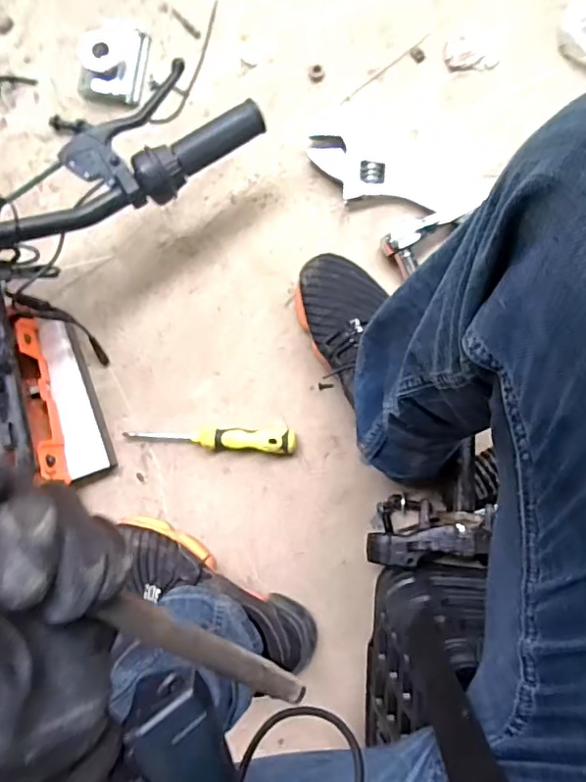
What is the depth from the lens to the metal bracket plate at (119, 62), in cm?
66.2
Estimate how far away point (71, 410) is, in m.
0.609
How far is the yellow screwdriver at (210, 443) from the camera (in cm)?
64.2
